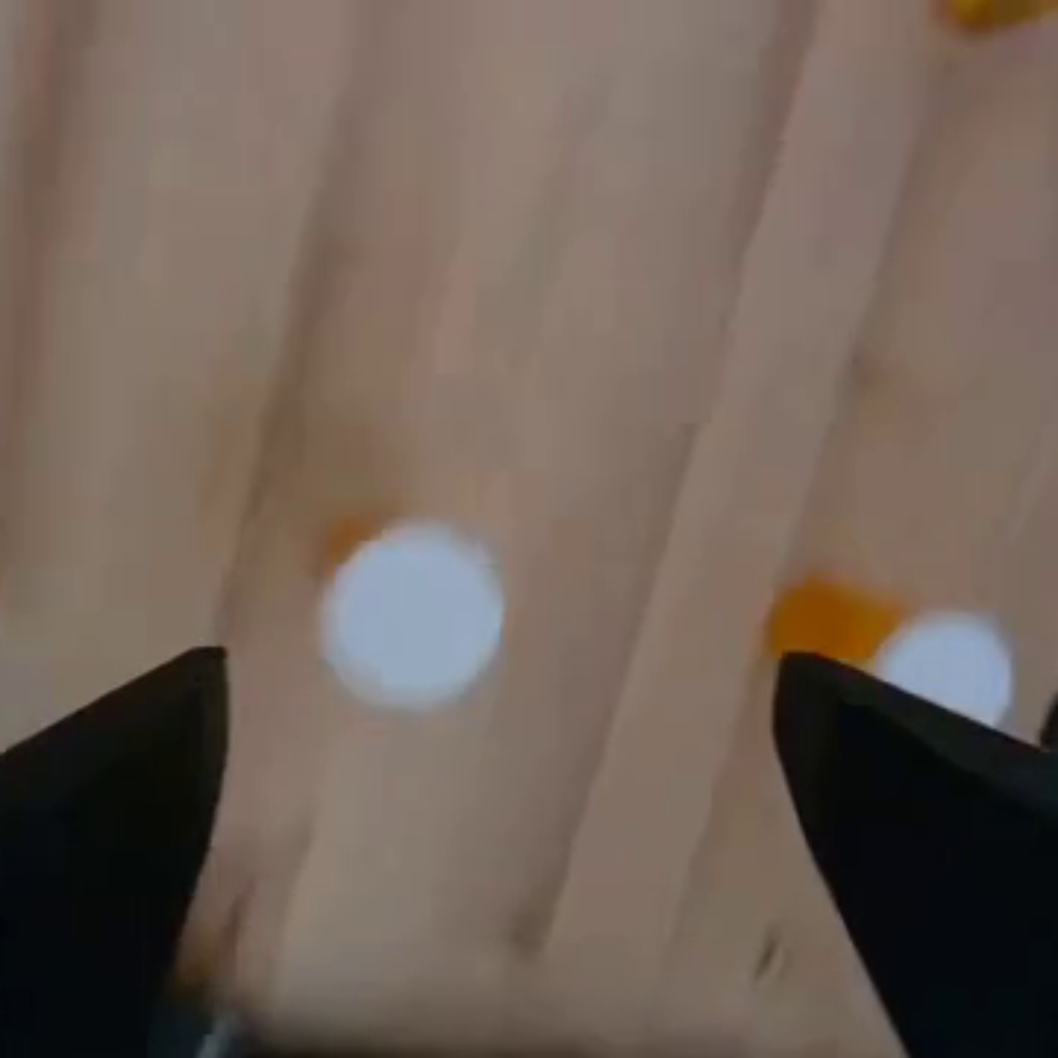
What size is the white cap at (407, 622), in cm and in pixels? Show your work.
True size ≈ 4.8 cm
Endpoints: (346, 684), (483, 547)
Size in pixels = √((483 − 346)² + (684 − 547)²) = 194 px
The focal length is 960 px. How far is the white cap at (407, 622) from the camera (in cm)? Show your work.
Depth = focal length × true size ÷ size in pixels = 960 × 4.8 ÷ 194 = 23.8 cm
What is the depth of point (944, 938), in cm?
7.9
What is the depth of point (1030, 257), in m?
0.328
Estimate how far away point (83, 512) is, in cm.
28.0
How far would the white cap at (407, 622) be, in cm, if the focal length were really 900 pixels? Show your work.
Depth = focal length × true size ÷ size in pixels = 900 × 4.8 ÷ 194 = 22.3 cm
